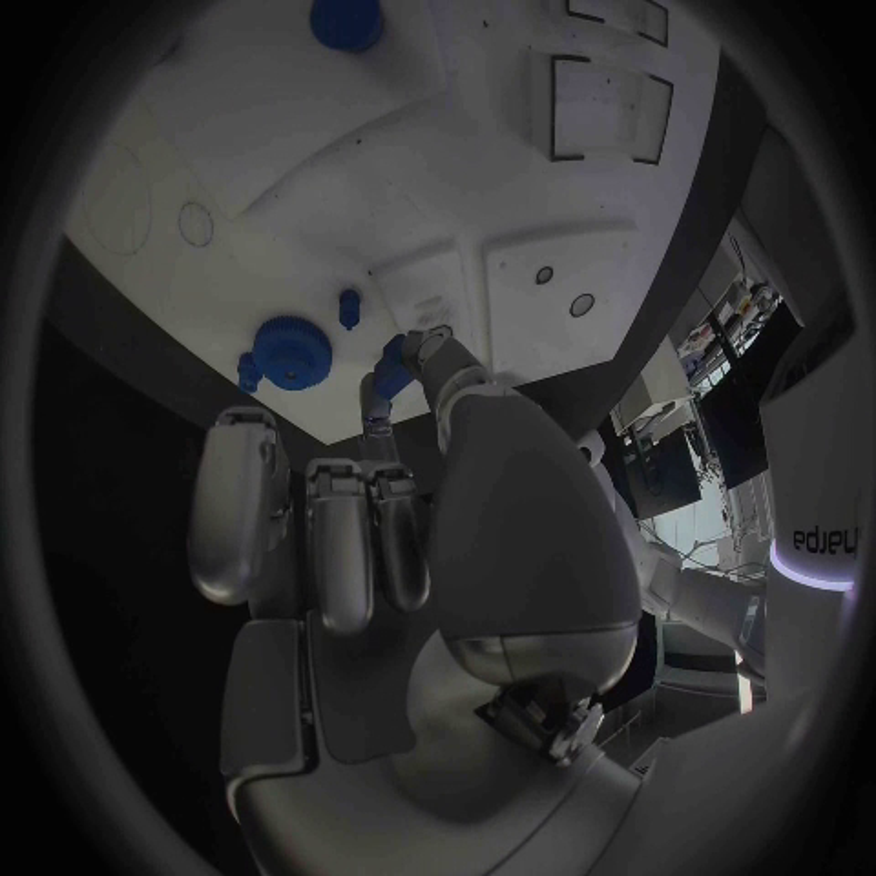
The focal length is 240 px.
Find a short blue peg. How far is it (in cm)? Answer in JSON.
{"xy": [347, 305], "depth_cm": 13.7}
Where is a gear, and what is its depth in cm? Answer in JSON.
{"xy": [289, 349], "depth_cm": 15.0}
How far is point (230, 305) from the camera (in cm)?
12.0
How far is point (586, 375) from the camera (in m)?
0.275
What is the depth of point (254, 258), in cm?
10.3
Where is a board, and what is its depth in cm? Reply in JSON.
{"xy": [438, 166], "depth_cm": 9.0}
